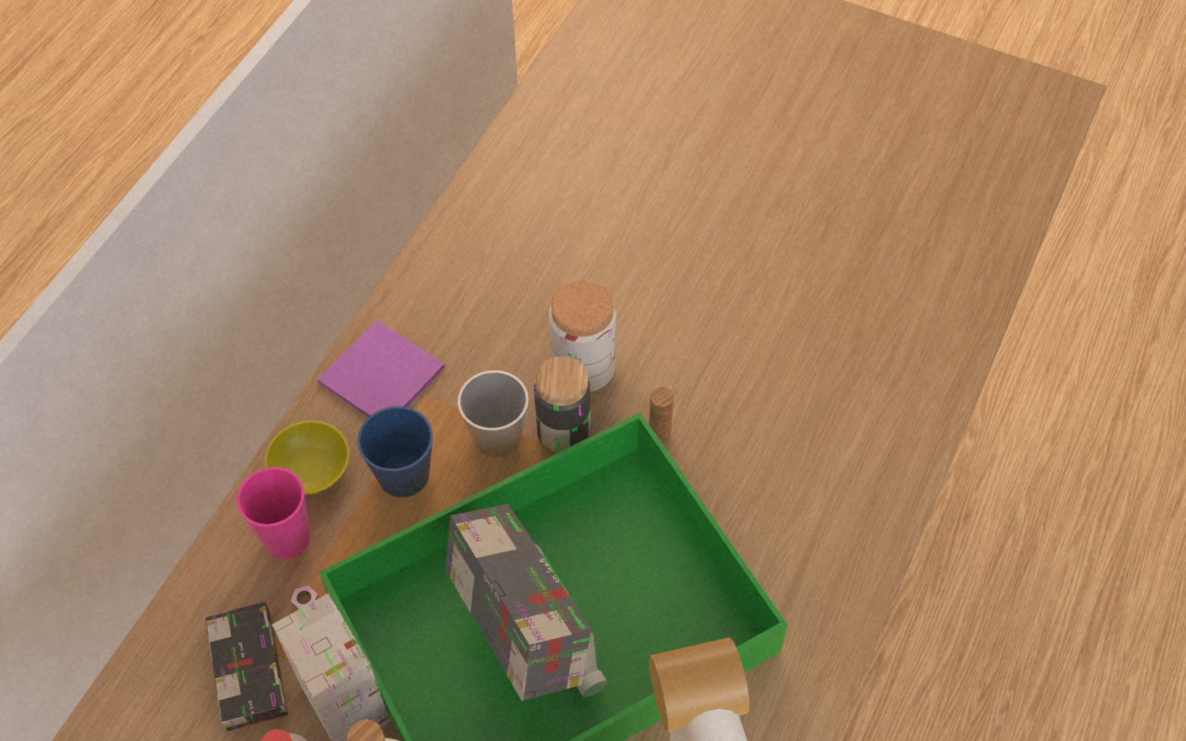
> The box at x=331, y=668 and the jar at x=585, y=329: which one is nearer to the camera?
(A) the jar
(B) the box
B
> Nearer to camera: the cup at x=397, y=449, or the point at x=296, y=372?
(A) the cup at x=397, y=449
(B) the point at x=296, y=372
A
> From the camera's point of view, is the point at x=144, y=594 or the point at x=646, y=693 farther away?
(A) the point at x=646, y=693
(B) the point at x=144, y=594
B
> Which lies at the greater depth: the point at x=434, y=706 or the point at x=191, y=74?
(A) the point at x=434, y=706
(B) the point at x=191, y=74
B
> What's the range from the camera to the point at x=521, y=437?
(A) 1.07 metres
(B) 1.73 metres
B
